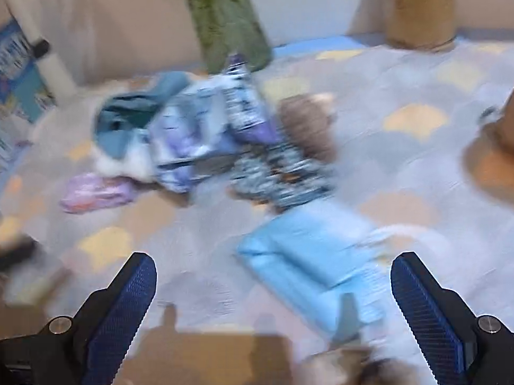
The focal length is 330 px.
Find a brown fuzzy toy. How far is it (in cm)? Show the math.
Pixel: (304, 118)
Edge pixels: (300, 95), (312, 158)
Apparent size = sqrt((312 - 300)^2 + (158 - 95)^2) = 64 px
True size: about 4.6 cm
Distance from the camera = focal length * true size / apparent size = 330 * 4.6 / 64 = 23.7 cm
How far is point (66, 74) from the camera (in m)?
0.49
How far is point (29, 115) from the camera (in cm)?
48.6
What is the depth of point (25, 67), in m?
0.45
